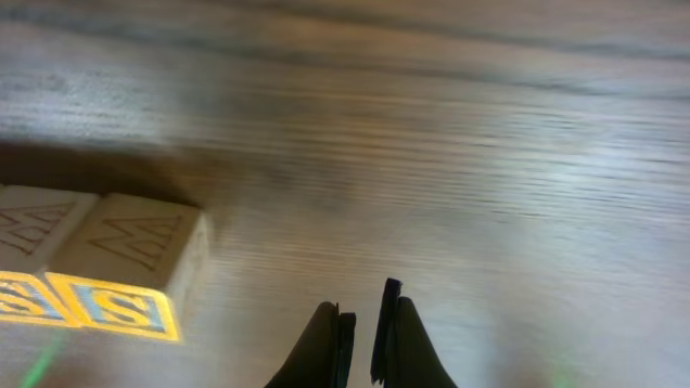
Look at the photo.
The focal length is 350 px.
What is the depth value of point [372, 129]?
1: 19.5 cm
2: 89.0 cm
3: 9.1 cm
4: 41.6 cm

3

Is point [472, 191] less than 20 cm from the camera?
1: Yes
2: No

1

Estimate the distance between the camera and point [64, 317].
1: 10.3 cm
2: 14.5 cm

1

